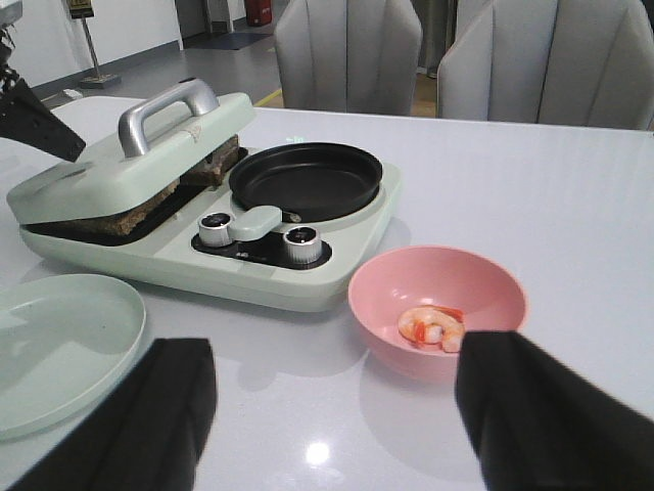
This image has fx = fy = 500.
Tell me the distance from the viewpoint to pixel [239, 172]. -> approximately 55.3 cm
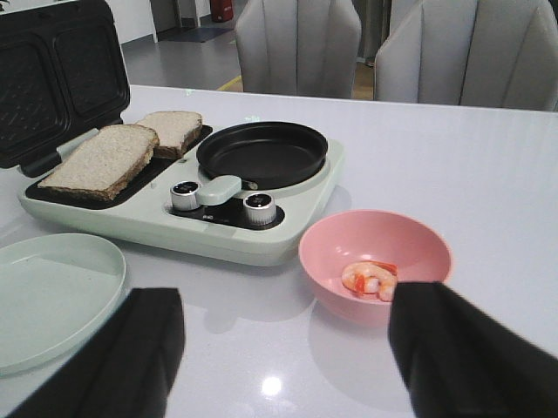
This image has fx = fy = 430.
Tell me the distance from the viewpoint to pixel [342, 310]. -> approximately 35.0 cm
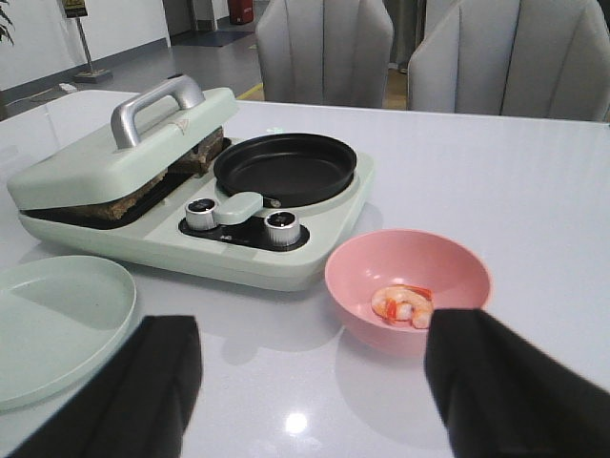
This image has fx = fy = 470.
Tell me the distance from the viewpoint to pixel [532, 432]. -> approximately 6.8 cm
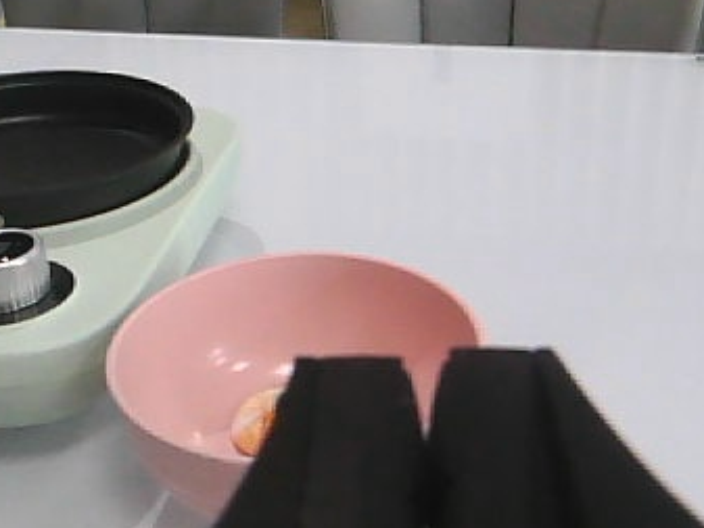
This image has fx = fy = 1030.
Tell me the distance from the viewpoint to pixel [585, 128]. -> approximately 71.8 cm
